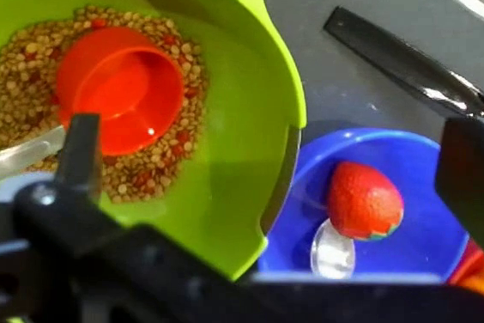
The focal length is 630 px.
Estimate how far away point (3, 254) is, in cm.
11.1
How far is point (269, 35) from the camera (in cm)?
28.4
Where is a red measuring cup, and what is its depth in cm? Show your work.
Location: (120, 78)
Endpoints: (67, 51), (168, 127)
Apparent size = sqrt((168 - 67)^2 + (127 - 51)^2) = 126 px
Physical size: about 6.9 cm
Depth = focal length * physical size / apparent size = 630 * 6.9 / 126 = 34.5 cm
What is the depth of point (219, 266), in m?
0.325
